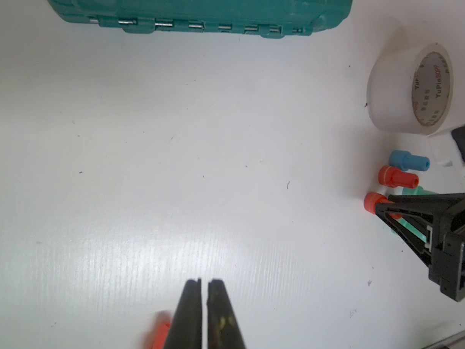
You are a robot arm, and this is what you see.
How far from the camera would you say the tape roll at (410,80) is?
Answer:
~0.28 meters.
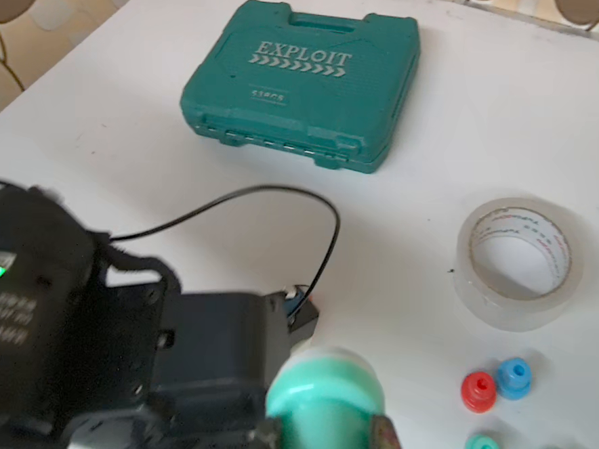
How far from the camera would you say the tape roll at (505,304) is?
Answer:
~0.36 meters.
